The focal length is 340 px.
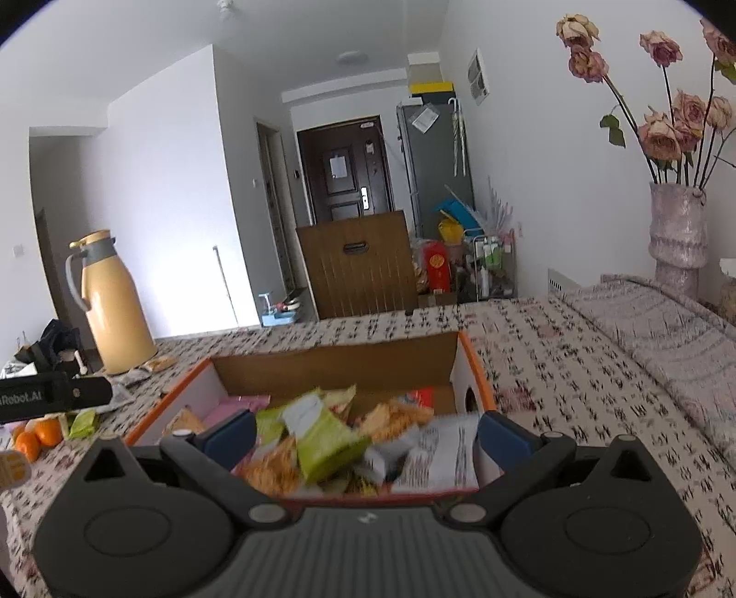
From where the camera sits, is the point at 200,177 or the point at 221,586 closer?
the point at 221,586

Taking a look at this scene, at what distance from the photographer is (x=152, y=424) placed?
29.2 centimetres

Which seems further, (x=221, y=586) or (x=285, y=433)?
(x=285, y=433)

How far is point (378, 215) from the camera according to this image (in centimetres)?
118.5

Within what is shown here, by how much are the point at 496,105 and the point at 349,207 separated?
10.390ft

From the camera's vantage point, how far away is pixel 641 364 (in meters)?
0.34

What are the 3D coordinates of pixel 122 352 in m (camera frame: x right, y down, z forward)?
(-0.525, 0.042, 0.591)

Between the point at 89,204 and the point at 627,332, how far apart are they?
4.16 meters

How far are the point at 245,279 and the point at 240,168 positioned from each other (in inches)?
40.56

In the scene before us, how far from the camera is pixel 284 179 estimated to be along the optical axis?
148.23 inches

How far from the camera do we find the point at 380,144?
4.17m

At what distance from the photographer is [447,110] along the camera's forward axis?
8.078 ft

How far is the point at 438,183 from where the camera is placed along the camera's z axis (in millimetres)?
2752

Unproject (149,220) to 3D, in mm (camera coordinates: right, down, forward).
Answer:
(-2027, -1035, 2562)

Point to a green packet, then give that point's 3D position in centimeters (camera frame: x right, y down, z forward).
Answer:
[329, 442], at (-2.9, 7.9, 23.8)

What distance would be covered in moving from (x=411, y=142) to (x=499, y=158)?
110.0cm

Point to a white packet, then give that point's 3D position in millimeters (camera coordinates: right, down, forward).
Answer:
(442, 453), at (55, 91, 242)

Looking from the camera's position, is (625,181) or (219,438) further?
(625,181)

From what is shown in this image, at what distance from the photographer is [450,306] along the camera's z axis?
25.70 inches
